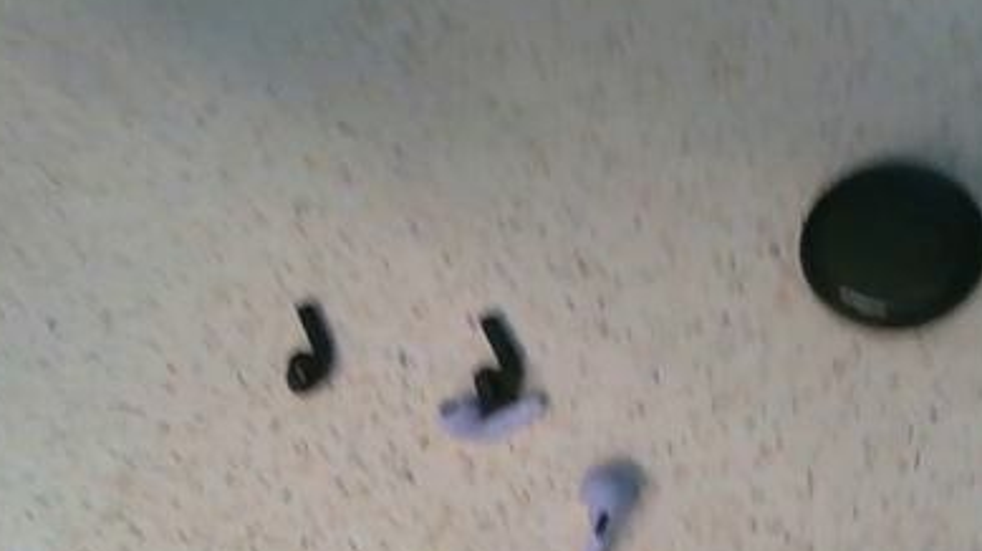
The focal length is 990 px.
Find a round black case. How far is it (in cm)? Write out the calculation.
Pixel: (894, 241)
Endpoints: (833, 307), (958, 182)
Apparent size = √((958 − 833)² + (307 − 182)²) = 177 px
Actual size ≈ 4.7 cm
Depth = focal length × actual size / apparent size = 990 × 4.7 / 177 = 26.3 cm
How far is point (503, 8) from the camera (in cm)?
35.1
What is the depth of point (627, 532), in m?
0.291
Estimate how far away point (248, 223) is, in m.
0.366
